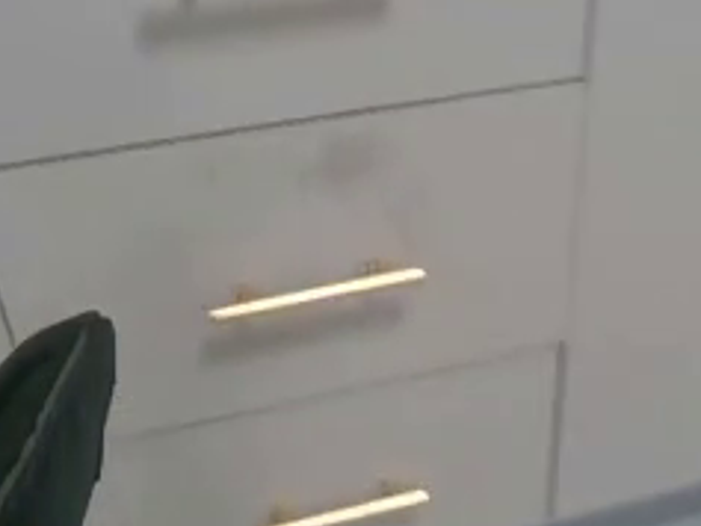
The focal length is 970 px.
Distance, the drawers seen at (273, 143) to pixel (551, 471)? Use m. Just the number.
0.473
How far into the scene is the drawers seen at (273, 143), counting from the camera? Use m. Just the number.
0.666
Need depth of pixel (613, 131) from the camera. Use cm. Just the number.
75.2
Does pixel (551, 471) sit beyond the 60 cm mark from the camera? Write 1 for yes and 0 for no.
1
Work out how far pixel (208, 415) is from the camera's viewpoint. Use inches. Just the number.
30.3
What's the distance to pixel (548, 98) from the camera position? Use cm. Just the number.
71.8
